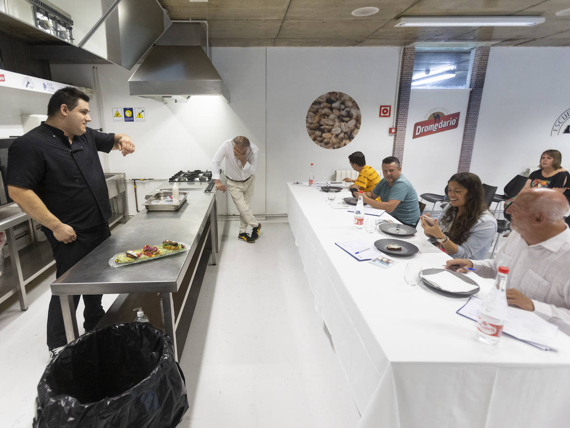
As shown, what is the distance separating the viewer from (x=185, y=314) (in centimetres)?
277

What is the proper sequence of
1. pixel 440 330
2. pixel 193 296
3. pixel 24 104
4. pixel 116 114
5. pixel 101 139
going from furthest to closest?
pixel 116 114, pixel 24 104, pixel 193 296, pixel 101 139, pixel 440 330

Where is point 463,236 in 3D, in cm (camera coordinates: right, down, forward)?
(132, 16, 238)

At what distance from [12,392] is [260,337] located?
5.49ft

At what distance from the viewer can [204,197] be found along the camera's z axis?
3.48 meters

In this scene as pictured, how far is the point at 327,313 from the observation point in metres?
2.29

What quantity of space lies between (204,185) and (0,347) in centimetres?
258

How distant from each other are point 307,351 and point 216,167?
2887 millimetres

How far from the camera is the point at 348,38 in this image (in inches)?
180

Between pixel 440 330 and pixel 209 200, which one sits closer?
pixel 440 330

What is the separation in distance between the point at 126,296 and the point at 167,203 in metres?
0.93

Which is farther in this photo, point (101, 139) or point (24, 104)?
point (24, 104)

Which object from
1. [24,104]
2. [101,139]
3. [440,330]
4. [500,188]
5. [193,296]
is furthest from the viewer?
[500,188]

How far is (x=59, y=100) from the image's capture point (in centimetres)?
193

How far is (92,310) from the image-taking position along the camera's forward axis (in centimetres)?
233

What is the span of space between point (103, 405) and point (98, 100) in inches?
199

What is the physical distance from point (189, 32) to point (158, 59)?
1.97ft

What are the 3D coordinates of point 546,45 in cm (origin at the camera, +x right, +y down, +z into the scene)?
(423, -273, 525)

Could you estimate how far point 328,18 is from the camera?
370 cm

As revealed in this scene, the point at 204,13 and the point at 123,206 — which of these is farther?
the point at 123,206

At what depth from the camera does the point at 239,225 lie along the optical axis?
5.22 meters

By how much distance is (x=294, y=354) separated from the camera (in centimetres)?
239

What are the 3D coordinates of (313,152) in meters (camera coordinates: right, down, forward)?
(0.49, -1.07, 5.45)
